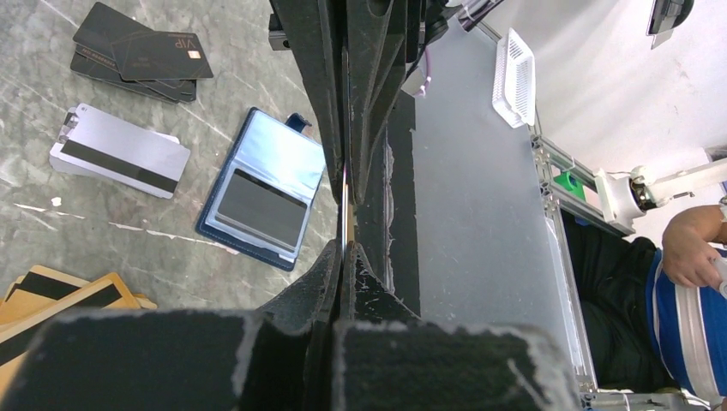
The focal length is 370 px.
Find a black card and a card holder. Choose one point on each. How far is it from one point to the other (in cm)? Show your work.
Black card: at (159, 55), depth ≈ 35.8 cm
Card holder: at (255, 211), depth ≈ 36.5 cm
Difference in the image plane ≈ 17.9 cm
Depth difference = 36.5 - 35.8 = 0.7 cm
Distance = √(difference in the image plane² + depth difference²) = √(17.9² + 0.7²) = 17.9 cm
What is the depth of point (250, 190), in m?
0.369
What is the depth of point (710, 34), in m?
1.147
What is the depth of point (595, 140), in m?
1.668
